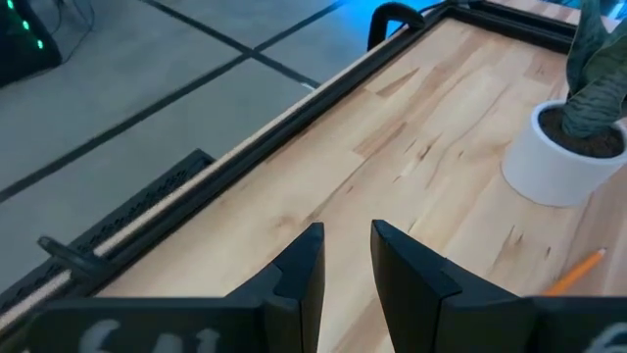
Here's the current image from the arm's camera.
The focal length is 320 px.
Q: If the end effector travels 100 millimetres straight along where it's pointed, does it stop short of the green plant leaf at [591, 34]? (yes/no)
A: Yes
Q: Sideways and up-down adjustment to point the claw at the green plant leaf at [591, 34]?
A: Translate 235 millimetres to the right and 82 millimetres up.
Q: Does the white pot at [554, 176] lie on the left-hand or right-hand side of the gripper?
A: For the white pot at [554, 176], it's right.
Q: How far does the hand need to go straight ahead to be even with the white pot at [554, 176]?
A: That'd be 205 millimetres.
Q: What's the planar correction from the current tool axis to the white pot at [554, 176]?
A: The in-plane displacement from the gripper axis to the white pot at [554, 176] amounts to 229 millimetres to the right and 49 millimetres down.
